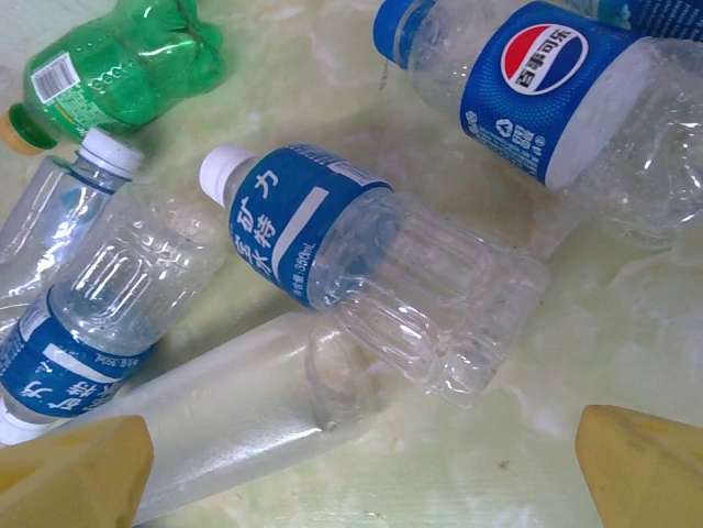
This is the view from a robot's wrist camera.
In the direction the gripper is pointing, how far off is the green bottle near (121, 68)?
[A] 9.2cm
[B] 13.3cm
[C] 19.2cm
-> C
From the tips of the fingers, how far forward along the approach axis is the blue-labelled bottle near (433, 296)?
[A] 3.2cm
[B] 1.9cm
[C] 5.4cm
-> C
Robot, is the round logo under 30cm from your finger tips?
[A] No
[B] Yes
-> B
Is the blue-capped bottle near (591, 105) less than 20cm from where the fingers end?
[A] Yes
[B] No
-> A
Give me the in-plane correction for aiming the gripper at the green bottle near (121, 68).
[A] left by 13.3cm, then down by 7.2cm
[B] right by 13.3cm, then up by 7.2cm
[C] right by 13.3cm, then down by 7.2cm
[D] left by 13.3cm, then up by 7.2cm
-> D
is the blue-labelled bottle near (433, 296) on the gripper's right side
[A] No
[B] Yes
-> B
